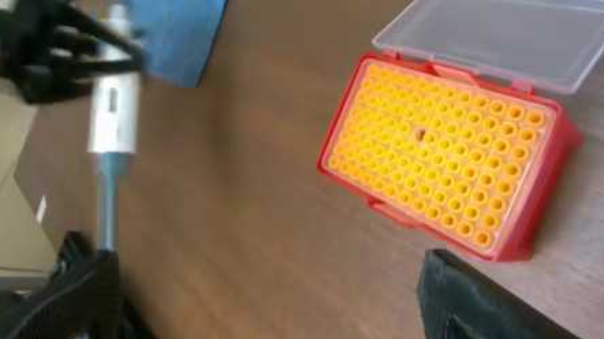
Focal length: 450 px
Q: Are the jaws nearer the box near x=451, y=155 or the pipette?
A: The box is closer.
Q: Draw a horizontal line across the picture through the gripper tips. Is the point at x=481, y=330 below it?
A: Yes.
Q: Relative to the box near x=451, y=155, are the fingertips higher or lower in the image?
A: The fingertips are lower in the image.
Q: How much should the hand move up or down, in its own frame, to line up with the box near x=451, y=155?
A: Move 2.2 inches down.
